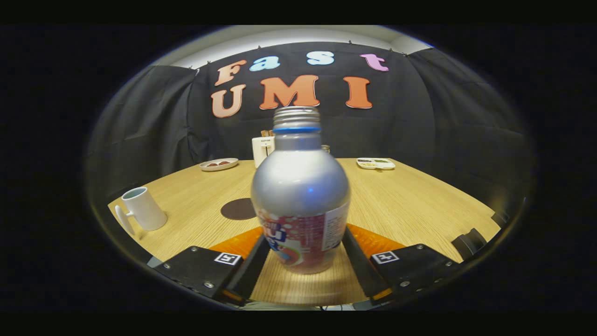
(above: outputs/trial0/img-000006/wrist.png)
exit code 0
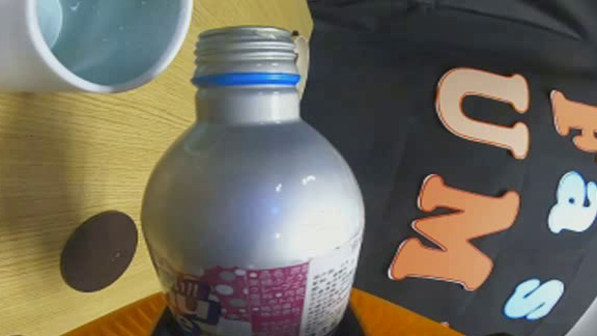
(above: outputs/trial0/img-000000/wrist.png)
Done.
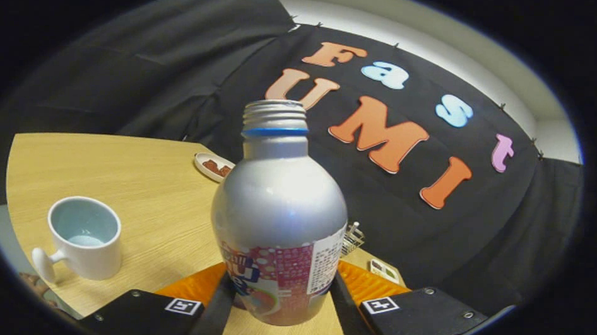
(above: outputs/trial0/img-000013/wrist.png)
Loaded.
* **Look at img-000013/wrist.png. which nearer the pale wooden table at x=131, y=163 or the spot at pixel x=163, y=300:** The spot at pixel x=163, y=300.
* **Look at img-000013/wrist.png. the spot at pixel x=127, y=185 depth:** 30.2 centimeters.
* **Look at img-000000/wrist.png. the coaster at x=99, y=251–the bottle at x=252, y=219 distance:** 27.3 centimeters.
